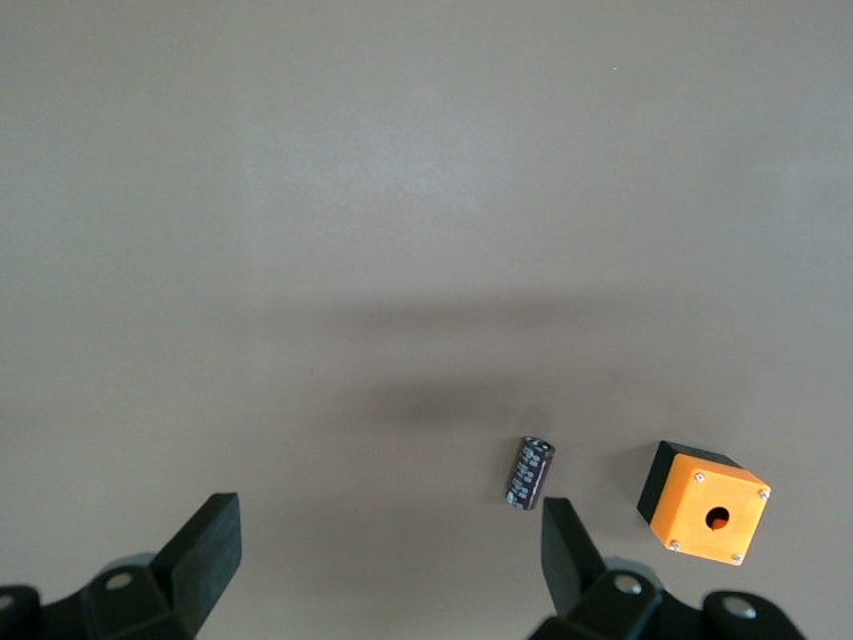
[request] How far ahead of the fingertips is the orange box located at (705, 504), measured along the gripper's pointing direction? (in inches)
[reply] 10.3 inches
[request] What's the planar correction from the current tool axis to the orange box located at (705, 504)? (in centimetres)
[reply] right: 25.0 centimetres, down: 12.8 centimetres
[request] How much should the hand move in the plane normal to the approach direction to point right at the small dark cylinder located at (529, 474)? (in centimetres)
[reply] right: 10.5 centimetres, down: 11.4 centimetres
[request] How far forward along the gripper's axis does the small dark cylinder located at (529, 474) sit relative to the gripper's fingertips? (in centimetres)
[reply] 29.4 centimetres
